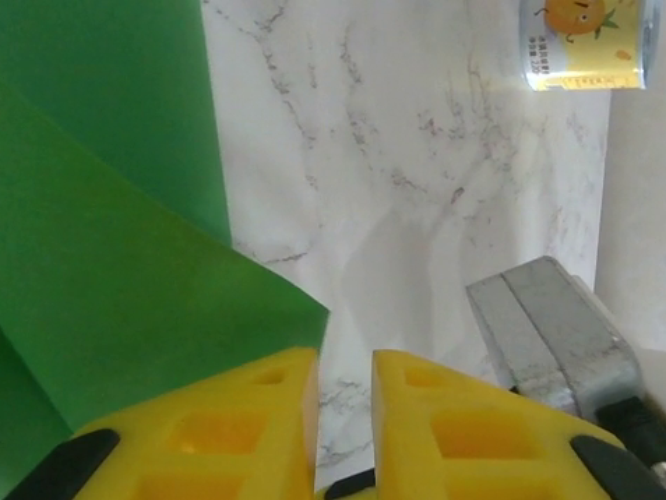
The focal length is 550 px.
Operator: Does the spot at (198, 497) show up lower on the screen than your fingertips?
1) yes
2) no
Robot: 1)
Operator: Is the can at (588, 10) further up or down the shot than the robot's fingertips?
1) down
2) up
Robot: 2)
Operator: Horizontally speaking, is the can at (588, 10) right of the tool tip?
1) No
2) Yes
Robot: 2)
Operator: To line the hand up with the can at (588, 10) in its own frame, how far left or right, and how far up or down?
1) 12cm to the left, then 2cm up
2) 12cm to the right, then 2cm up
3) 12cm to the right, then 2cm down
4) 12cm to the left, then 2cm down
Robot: 2)
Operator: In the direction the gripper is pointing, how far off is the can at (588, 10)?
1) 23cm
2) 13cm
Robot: 1)
